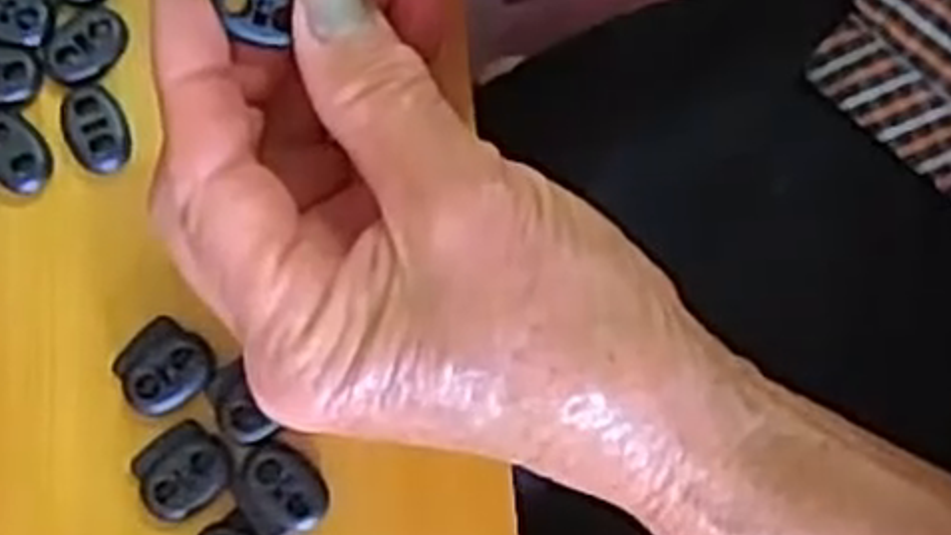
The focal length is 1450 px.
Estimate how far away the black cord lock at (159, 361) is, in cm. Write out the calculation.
Edge pixels: (128, 406), (201, 333)
Real span ≈ 2.4 cm
Span in the image = sqrt((201 - 128)^2 + (406 - 333)^2) = 103 px
Distance from the camera = focal length * real span / span in the image = 1450 * 2.4 / 103 = 33.8 cm
